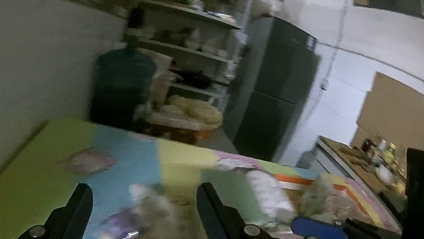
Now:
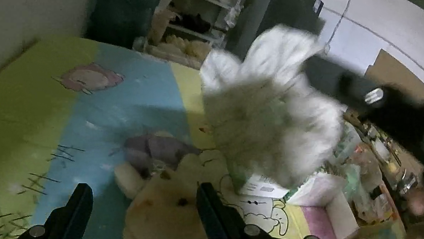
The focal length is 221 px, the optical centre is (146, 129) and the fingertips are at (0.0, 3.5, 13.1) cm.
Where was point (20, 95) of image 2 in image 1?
[33, 179]
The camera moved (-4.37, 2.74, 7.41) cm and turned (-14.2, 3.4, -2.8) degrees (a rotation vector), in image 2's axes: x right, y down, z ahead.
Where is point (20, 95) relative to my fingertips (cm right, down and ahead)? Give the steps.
Match in image 1: (33, 179)
Lens distortion: too large to triangulate
Depth: about 20.5 cm
Right of the camera: about -13.3 cm
Down from the camera: about -3.6 cm
From the fingertips = (right, down, depth) - fingertips = (-13.3, -3.6, 20.5) - (0.0, 3.5, 13.1) = (-13.3, -7.1, 7.4) cm
Would the fingertips close on that exact spot? no
